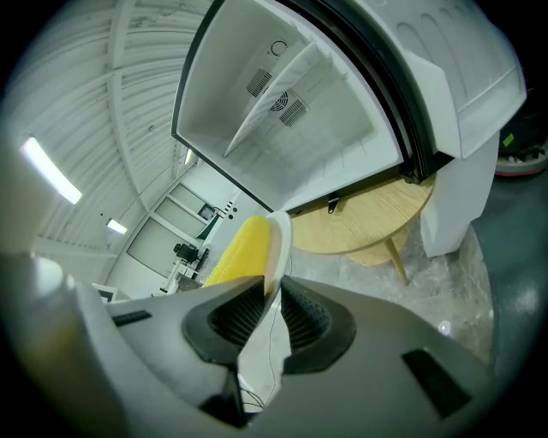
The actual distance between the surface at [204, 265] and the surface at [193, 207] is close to 8 ft.
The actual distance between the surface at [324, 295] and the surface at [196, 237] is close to 18 ft.
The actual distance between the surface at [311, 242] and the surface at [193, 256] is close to 17 ft.
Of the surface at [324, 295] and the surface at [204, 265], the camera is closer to the surface at [324, 295].
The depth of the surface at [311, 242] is 1 ft.
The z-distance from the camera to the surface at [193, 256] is 14 ft.
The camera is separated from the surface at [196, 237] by 15 ft.
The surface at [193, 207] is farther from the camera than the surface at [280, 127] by 14 ft.
